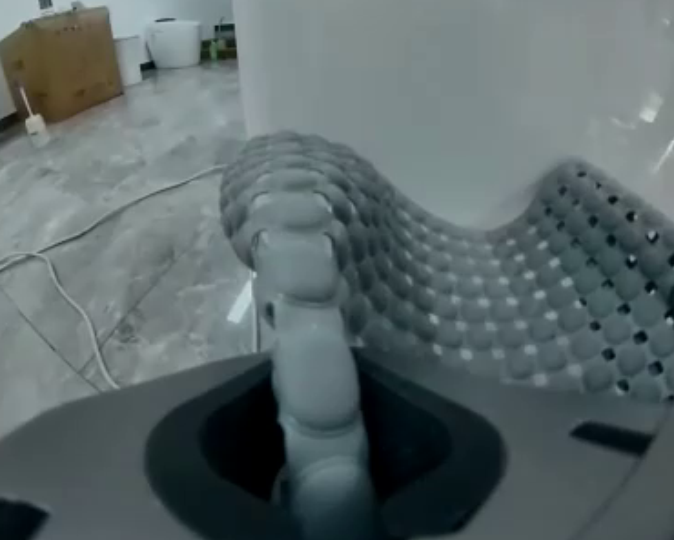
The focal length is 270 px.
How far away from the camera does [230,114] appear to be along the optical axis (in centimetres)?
100.2

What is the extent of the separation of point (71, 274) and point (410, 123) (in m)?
0.65

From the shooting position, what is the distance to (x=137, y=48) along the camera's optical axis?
53.83 inches

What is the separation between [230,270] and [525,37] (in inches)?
20.70

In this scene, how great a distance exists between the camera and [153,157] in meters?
0.72

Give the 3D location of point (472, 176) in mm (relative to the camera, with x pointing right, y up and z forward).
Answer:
(160, 104, 288)

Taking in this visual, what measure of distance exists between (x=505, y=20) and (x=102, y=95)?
2.16 m

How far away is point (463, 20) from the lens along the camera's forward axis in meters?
0.18

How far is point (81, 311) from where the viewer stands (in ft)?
1.22

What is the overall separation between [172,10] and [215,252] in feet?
11.04

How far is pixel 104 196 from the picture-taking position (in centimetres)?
58.2

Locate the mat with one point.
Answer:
[523, 278]

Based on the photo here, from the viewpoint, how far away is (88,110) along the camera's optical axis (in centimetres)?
112.3

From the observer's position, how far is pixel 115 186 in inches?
23.96

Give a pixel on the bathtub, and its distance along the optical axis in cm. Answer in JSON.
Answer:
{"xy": [470, 20], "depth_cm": 17.8}

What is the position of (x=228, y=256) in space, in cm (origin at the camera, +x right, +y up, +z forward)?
(-20.3, 2.1, 49.2)

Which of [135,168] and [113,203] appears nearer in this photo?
[113,203]

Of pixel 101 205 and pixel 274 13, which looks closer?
pixel 274 13

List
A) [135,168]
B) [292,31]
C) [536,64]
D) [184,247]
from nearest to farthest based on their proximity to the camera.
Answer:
[536,64] < [292,31] < [184,247] < [135,168]
